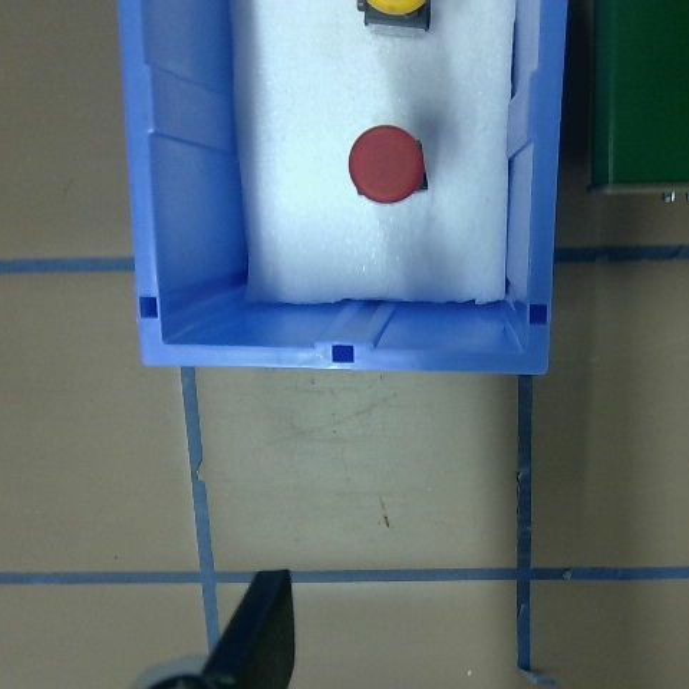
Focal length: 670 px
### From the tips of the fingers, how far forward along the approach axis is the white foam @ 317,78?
10.2 inches or so.

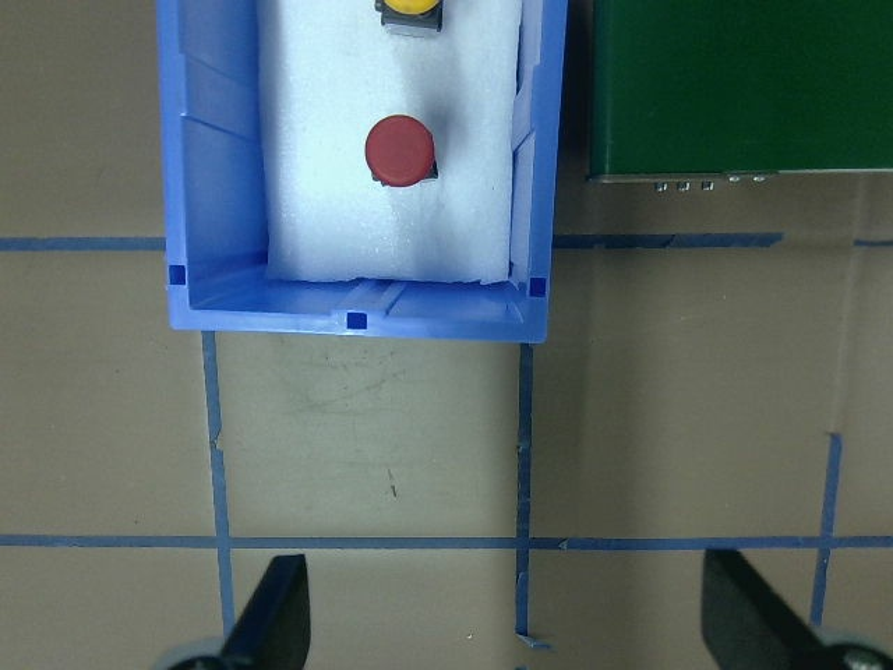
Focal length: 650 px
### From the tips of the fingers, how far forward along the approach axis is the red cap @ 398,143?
8.2 inches or so.

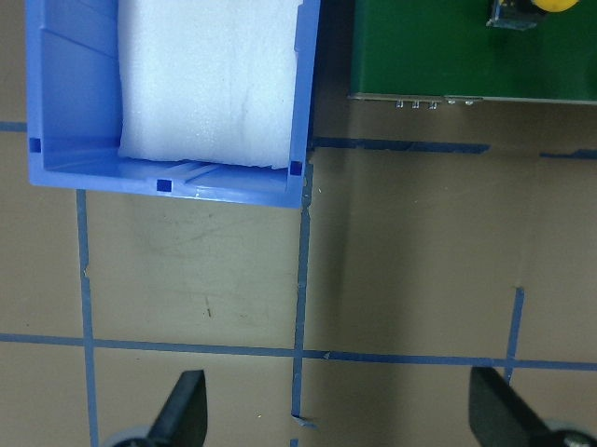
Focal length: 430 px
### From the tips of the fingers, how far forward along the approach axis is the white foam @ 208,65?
10.1 inches or so.

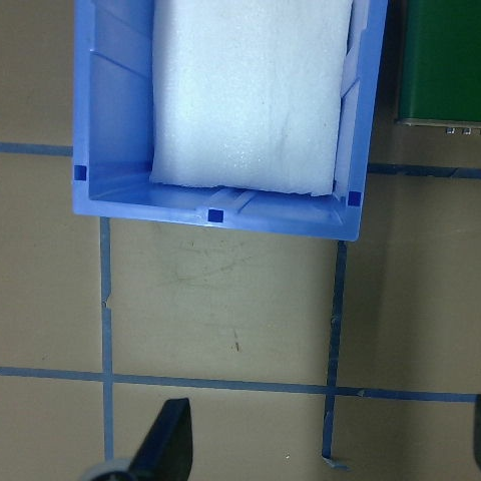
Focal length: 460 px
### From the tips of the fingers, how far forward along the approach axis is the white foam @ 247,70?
10.4 inches or so.

